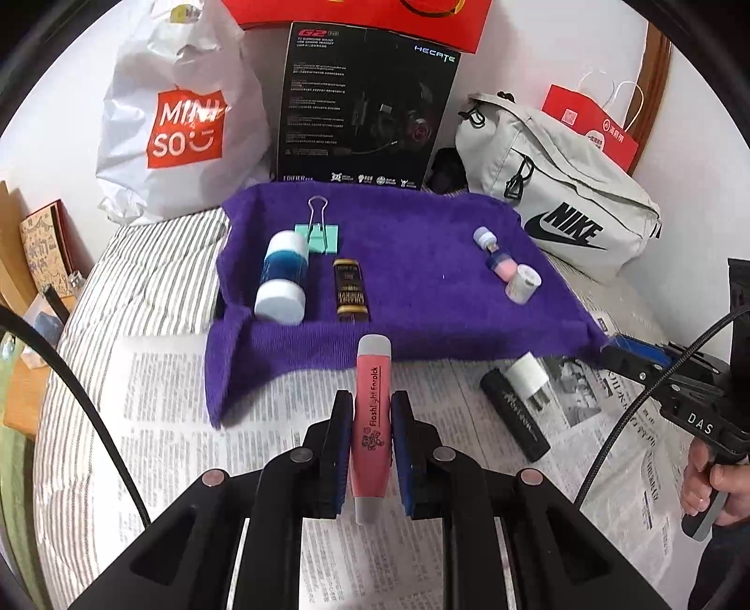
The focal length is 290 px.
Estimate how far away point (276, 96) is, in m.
0.25
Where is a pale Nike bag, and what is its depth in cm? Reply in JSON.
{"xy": [563, 207], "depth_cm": 30.9}
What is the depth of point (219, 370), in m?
0.14
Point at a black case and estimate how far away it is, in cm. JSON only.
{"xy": [513, 418], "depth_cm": 18.7}
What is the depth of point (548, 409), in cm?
20.6
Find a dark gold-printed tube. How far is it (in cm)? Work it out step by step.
Location: (352, 291)
Edges: (335, 291), (363, 289)
Size in the image = √((363 − 335)² + (291 − 289)²) = 28 px
Real size ≈ 2.3 cm
Depth = focal length × real size ÷ size in the image = 290 × 2.3 ÷ 28 = 23.8 cm
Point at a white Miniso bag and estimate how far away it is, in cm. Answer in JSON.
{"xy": [183, 118], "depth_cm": 17.9}
